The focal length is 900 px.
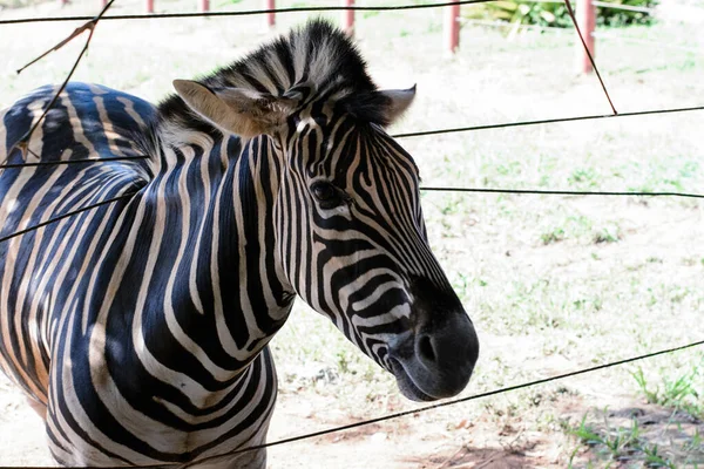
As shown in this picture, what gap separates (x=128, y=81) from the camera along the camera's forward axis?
33.9 feet

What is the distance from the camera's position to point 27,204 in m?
3.26

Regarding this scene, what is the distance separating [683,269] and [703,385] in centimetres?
152

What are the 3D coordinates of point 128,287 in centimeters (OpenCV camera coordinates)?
(-63, 15, 252)

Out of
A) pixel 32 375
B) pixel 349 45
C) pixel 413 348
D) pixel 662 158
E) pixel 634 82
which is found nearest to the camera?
pixel 413 348

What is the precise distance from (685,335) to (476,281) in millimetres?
1252

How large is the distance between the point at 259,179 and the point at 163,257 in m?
0.39

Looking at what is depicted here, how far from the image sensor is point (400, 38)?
12227 millimetres

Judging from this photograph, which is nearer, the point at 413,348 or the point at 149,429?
the point at 413,348

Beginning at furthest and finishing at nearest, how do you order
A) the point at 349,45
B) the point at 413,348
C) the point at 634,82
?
the point at 634,82 → the point at 349,45 → the point at 413,348

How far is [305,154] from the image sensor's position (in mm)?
2164

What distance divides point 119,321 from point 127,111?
62.6 inches

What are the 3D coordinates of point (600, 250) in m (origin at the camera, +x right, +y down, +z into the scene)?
(1.65, 0.11, 5.97)

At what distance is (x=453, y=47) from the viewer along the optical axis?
11.2 metres

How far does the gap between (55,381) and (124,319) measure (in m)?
0.29

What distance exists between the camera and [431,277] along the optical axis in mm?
2070

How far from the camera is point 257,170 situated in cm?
230

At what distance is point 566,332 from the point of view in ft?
16.2

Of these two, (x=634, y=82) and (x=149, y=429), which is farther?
(x=634, y=82)

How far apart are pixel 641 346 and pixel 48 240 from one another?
10.1 feet

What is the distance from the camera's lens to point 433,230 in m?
6.30

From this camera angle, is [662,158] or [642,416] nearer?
[642,416]

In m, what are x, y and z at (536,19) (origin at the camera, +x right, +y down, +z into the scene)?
(2.47, -2.88, 12.02)
